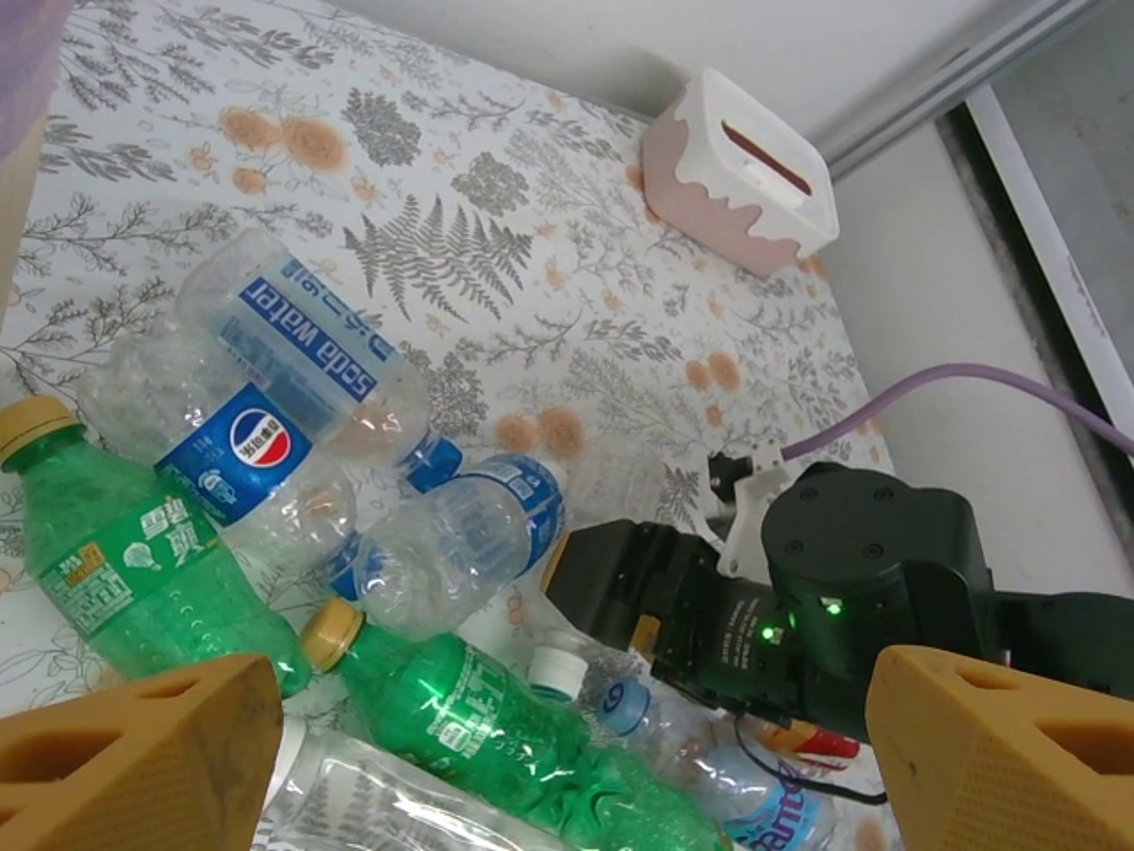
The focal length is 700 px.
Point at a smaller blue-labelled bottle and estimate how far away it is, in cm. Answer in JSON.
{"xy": [470, 532], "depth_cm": 34.9}
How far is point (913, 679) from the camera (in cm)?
8.2
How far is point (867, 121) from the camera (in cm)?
83.8
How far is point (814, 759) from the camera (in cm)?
46.7
